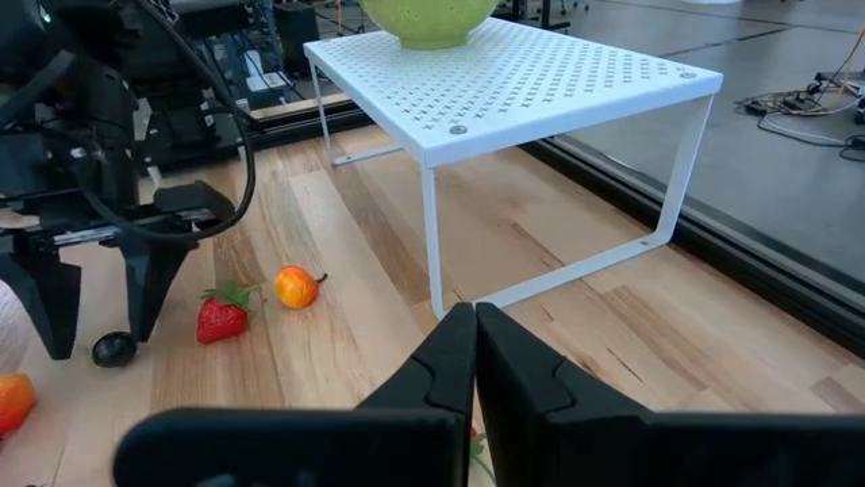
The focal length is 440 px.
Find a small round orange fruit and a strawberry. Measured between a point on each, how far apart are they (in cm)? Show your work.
Small round orange fruit: pixel (295, 283), depth ≈ 32.6 cm
Strawberry: pixel (223, 315), depth ≈ 30.2 cm
Difference in the image plane ≈ 4.7 cm
Depth difference = 32.6 - 30.2 = 2.4 cm
Distance = √(difference in the image plane² + depth difference²) = √(4.7² + 2.4²) = 5.3 cm
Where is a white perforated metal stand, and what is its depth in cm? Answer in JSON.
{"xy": [466, 100], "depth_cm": 27.9}
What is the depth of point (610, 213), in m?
0.414
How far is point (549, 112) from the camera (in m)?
0.256
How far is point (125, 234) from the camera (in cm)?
28.8
